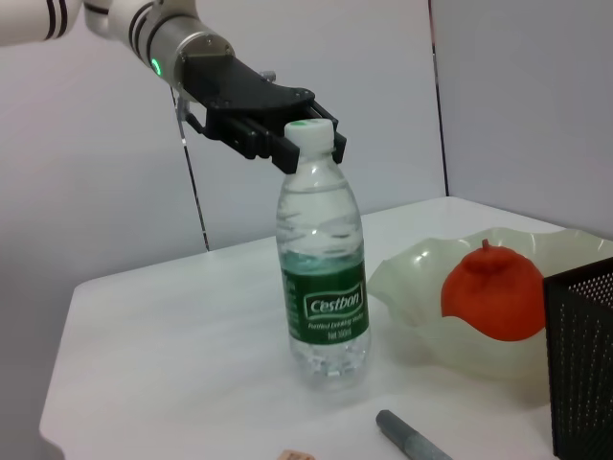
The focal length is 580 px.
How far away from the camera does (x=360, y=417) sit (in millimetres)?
400

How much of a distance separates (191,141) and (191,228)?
13.0 cm

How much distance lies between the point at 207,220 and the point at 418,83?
0.39 m

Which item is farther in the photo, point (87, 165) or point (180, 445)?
point (87, 165)

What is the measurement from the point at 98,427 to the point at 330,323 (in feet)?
0.64

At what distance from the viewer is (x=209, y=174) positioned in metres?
0.87

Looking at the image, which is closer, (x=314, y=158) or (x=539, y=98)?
(x=314, y=158)

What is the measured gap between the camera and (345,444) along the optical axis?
374 mm

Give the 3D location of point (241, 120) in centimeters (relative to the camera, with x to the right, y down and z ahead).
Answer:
(-4.9, -7.6, 39.9)

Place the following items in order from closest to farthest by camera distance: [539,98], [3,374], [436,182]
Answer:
1. [539,98]
2. [3,374]
3. [436,182]

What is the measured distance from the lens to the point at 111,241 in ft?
2.75

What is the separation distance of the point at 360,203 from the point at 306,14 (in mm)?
296

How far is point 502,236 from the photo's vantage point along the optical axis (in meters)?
0.56

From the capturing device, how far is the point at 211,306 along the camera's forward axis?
2.132 feet

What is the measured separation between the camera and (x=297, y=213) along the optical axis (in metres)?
0.39

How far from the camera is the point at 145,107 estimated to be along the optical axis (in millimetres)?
811

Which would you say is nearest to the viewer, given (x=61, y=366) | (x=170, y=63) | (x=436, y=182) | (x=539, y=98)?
(x=170, y=63)

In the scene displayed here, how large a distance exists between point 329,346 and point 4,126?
1.944ft

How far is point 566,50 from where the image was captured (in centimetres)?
65.1

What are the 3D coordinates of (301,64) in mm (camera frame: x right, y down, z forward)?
(-17, -246, 857)

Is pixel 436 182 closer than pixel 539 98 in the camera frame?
No

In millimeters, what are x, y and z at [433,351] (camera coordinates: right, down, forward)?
(91, 91, 440)

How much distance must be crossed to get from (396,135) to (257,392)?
0.57 meters
